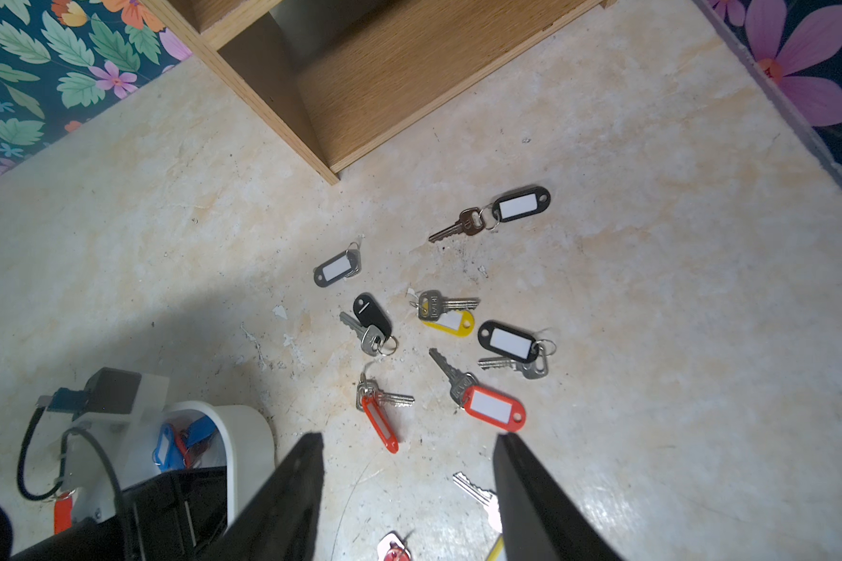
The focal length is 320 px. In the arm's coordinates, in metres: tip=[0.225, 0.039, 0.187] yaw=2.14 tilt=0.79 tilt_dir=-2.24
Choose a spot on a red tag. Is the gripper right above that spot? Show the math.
Red tag: at (487, 405)
Going straight down, the gripper lands at: (470, 397)
Error right in the image ≈ 0.013 m
Error up in the image ≈ -0.004 m
Image right, in the arm's axes = (cos(yaw), sin(yaw)) = (cos(2.14), sin(2.14)) = (-0.539, 0.842)
Image up, in the arm's axes = (-sin(yaw), cos(yaw)) = (-0.842, -0.539)
Move = error right × image right + error up × image up = 0.013 × (-0.539, 0.842) + (-0.004) × (-0.842, -0.539) = (-0.004, 0.013) m
Target = tip + move = (0.225, 0.039) + (-0.004, 0.013) = (0.221, 0.052) m
Distance to move = √((-0.004)² + 0.013²) = 0.014 m
Lined up (within 0.02 m)? 0.014 < 0.02, so yes
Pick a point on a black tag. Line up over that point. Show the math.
Black tag: at (370, 315)
Going straight down, the gripper lands at: (470, 397)
Error right in the image ≈ -0.088 m
Error up in the image ≈ 0.065 m
Image right, in the arm's axes = (cos(yaw), sin(yaw)) = (cos(2.14), sin(2.14)) = (-0.539, 0.842)
Image up, in the arm's axes = (-sin(yaw), cos(yaw)) = (-0.842, -0.539)
Move = error right × image right + error up × image up = -0.088 × (-0.539, 0.842) + 0.065 × (-0.842, -0.539) = (-0.007, -0.109) m
Target = tip + move = (0.225, 0.039) + (-0.007, -0.109) = (0.218, -0.070) m
Distance to move = √((-0.007)² + (-0.109)²) = 0.109 m
Lined up already (within 0.02 m)? 0.109 ≥ 0.02, so no
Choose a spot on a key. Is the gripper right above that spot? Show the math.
Key: at (434, 304)
Going straight down, the gripper lands at: (470, 397)
Error right in the image ≈ -0.028 m
Error up in the image ≈ 0.073 m
Image right, in the arm's axes = (cos(yaw), sin(yaw)) = (cos(2.14), sin(2.14)) = (-0.539, 0.842)
Image up, in the arm's axes = (-sin(yaw), cos(yaw)) = (-0.842, -0.539)
Move = error right × image right + error up × image up = -0.028 × (-0.539, 0.842) + 0.073 × (-0.842, -0.539) = (-0.046, -0.063) m
Target = tip + move = (0.225, 0.039) + (-0.046, -0.063) = (0.179, -0.024) m
Distance to move = √((-0.046)² + (-0.063)²) = 0.078 m
Lined up (within 0.02 m)? 0.078 ≥ 0.02, so no
